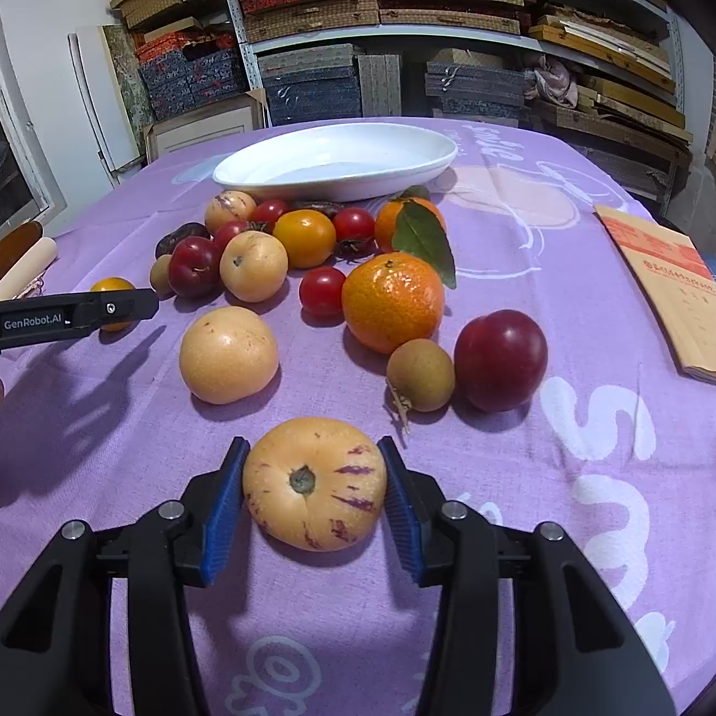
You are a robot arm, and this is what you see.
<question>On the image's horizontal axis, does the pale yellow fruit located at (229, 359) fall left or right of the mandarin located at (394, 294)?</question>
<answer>left</answer>
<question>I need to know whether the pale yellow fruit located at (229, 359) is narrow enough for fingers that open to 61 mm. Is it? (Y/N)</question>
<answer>Y</answer>
